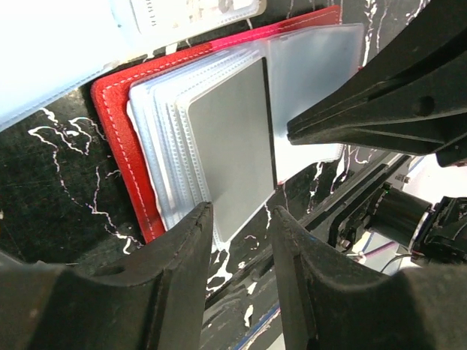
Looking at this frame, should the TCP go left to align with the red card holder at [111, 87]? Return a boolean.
True
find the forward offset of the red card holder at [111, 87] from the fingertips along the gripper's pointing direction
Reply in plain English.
Along the gripper's pointing direction, the red card holder at [111, 87] lies ahead of the fingertips by 0.6 in.
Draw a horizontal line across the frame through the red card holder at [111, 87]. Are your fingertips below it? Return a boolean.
True.
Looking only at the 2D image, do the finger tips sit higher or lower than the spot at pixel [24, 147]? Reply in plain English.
In the 2D image, the finger tips appear lower than the spot at pixel [24, 147].
